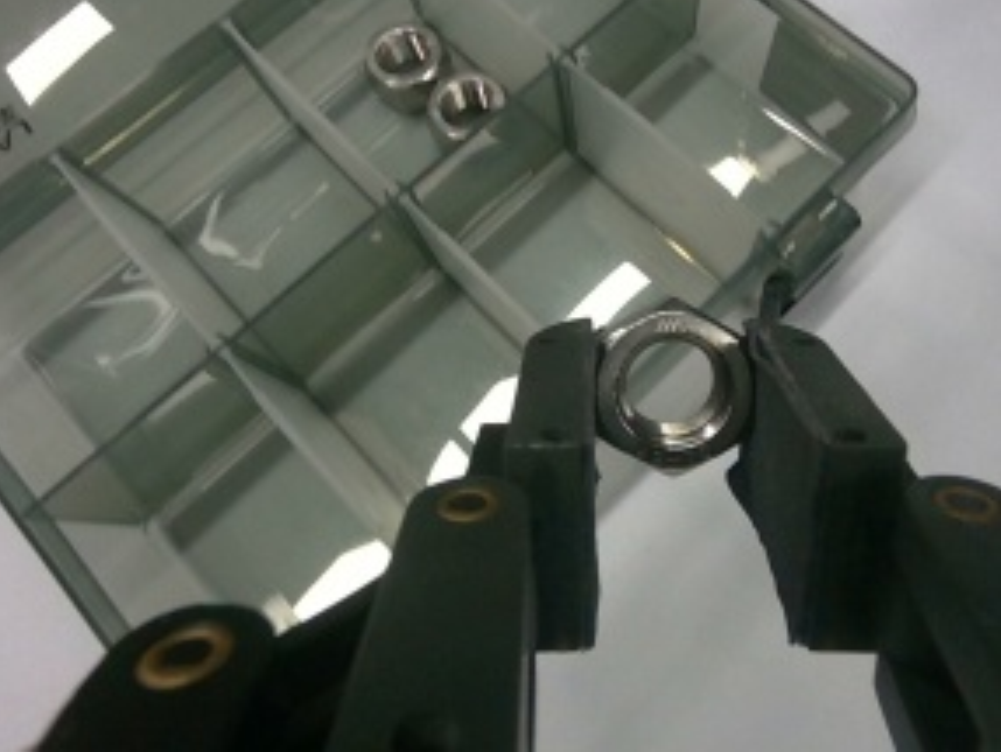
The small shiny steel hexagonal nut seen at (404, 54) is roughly 0.8 inches across.
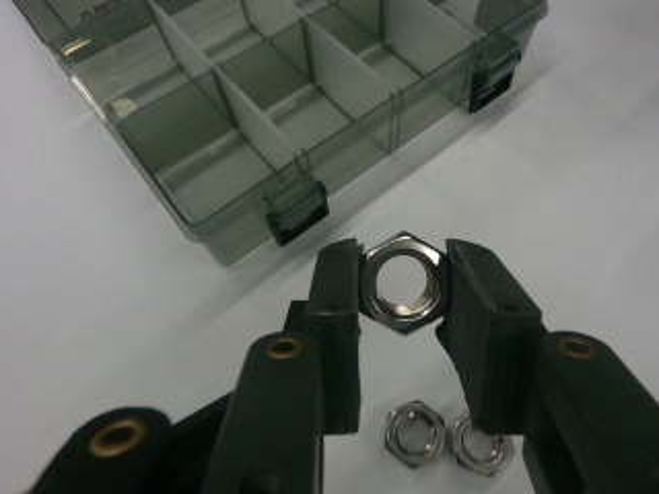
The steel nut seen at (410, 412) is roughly 0.8 inches across.
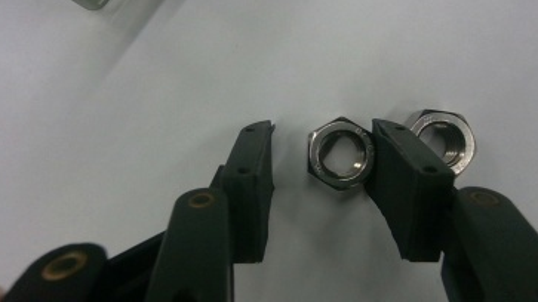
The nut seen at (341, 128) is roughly 0.7 inches across.
